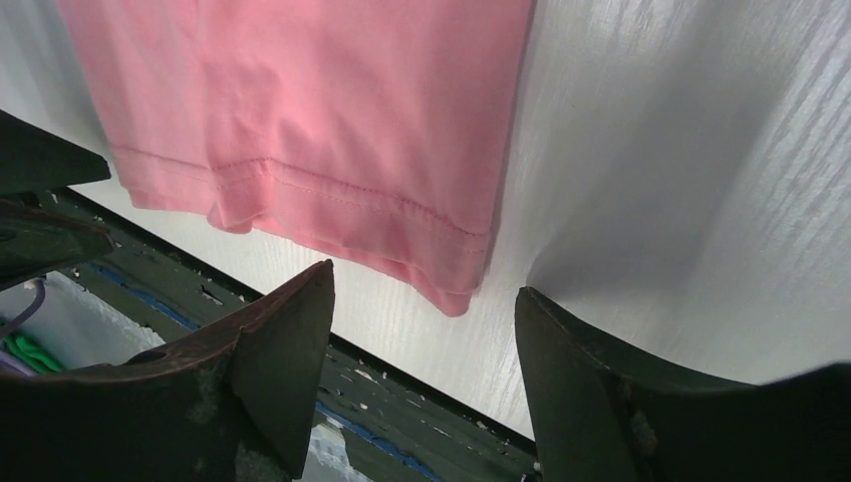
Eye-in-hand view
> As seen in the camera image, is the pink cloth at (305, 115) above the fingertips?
Yes.
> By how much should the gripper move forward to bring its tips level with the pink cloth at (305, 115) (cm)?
5.3 cm.
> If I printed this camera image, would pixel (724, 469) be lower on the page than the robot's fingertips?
Yes.
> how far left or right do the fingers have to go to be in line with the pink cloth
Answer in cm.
Roughly 4.2 cm left for the pink cloth.
